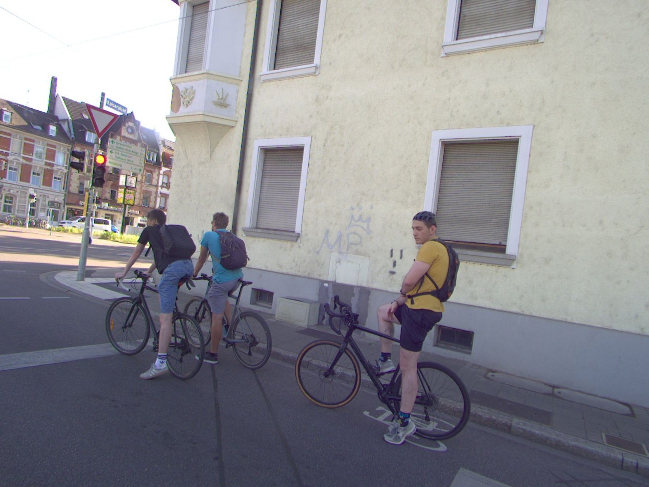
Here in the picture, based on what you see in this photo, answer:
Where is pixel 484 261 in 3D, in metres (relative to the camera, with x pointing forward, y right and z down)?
(6.22, 2.49, 0.28)

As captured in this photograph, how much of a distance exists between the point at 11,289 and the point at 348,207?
6911 millimetres

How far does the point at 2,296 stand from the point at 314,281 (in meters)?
5.75

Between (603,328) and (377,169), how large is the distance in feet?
13.7

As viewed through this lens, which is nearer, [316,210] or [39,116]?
[316,210]

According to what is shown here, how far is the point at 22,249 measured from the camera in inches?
643

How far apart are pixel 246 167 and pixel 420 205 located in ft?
13.6

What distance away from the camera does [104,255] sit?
1954 cm

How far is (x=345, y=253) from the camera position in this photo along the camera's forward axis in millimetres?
7587

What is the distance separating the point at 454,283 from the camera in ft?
11.4

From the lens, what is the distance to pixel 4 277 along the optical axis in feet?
30.5

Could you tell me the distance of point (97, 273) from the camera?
11.8 m

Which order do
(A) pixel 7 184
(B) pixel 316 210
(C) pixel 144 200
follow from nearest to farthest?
(B) pixel 316 210 < (A) pixel 7 184 < (C) pixel 144 200

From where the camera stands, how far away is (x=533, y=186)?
238 inches

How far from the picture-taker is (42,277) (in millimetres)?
10168

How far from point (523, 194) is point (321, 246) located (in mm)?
3631

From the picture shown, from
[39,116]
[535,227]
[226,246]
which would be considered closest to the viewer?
[226,246]

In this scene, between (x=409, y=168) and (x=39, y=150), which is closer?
(x=409, y=168)

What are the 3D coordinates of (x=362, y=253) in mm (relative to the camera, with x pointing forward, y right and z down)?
(7422, 703, 170)

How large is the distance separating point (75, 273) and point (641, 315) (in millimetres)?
12870

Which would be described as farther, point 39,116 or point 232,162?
point 39,116

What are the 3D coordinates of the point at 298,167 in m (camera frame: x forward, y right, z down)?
(8.48, -0.55, -1.55)

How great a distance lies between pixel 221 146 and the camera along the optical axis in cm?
952
